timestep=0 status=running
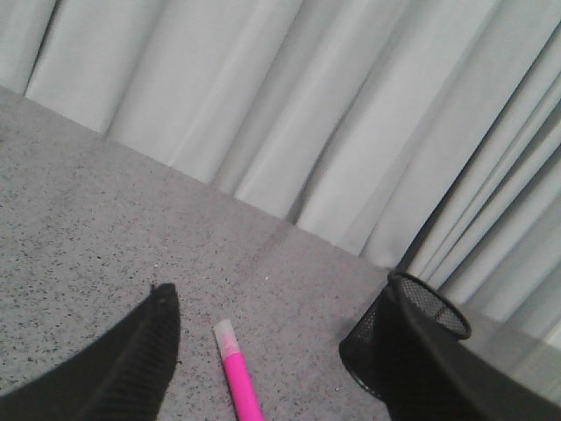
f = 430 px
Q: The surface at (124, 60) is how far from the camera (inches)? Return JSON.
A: {"answer_in": 21.7}
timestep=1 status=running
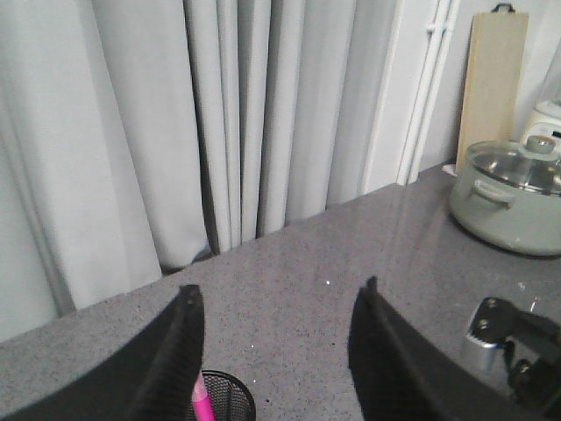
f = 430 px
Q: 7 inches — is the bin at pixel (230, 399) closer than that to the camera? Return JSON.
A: {"answer": false}
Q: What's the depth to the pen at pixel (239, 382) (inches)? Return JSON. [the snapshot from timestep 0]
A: {"answer_in": 12.3}
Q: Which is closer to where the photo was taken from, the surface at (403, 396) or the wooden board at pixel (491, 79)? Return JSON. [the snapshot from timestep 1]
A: {"answer": "surface at (403, 396)"}
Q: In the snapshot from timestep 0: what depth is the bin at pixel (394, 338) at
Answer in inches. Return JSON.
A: {"answer_in": 4.3}
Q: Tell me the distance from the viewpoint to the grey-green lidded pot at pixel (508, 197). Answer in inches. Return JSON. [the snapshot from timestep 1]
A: {"answer_in": 29.2}
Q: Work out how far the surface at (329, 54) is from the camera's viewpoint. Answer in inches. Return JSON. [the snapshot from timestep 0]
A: {"answer_in": 23.0}
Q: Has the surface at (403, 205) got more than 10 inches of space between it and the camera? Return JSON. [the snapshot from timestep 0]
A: {"answer": true}
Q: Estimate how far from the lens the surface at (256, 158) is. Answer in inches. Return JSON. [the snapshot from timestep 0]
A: {"answer_in": 25.3}
